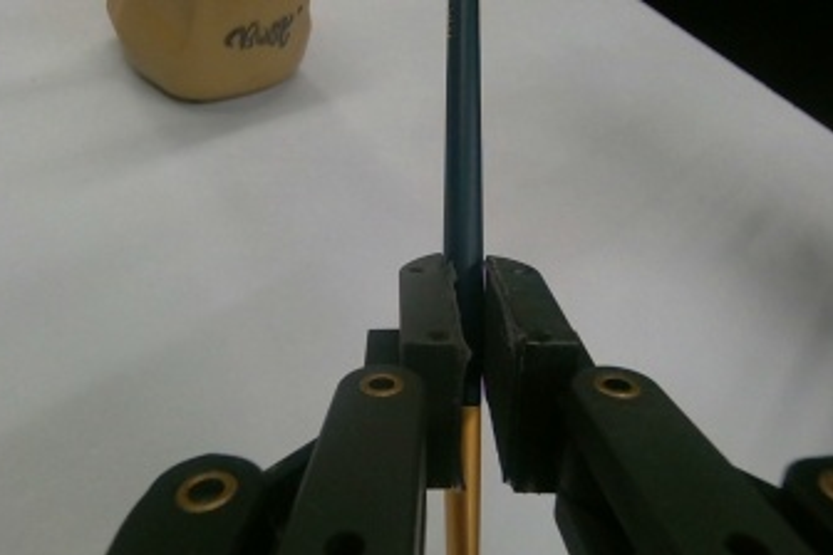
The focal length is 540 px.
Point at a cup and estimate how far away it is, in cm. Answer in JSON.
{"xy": [211, 43], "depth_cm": 21.1}
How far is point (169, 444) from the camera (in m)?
0.154
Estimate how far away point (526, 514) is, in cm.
17.5
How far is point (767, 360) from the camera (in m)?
0.256
